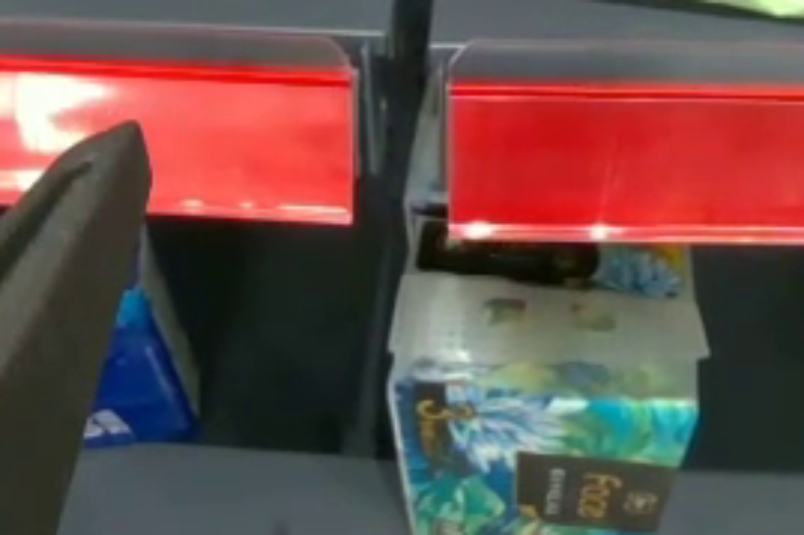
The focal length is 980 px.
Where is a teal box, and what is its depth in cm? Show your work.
Position in the image: (545, 401)
Endpoints: (388, 405), (692, 436)
Size in pixels = √((692 − 388)² + (436 − 405)²) = 306 px
True size ≈ 13.5 cm
Depth = focal length × true size / size in pixels = 980 × 13.5 / 306 = 43.2 cm
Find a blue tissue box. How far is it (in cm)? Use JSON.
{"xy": [147, 387], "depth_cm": 58.1}
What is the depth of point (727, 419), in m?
0.624
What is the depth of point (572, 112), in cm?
23.0
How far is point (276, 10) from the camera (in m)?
0.244
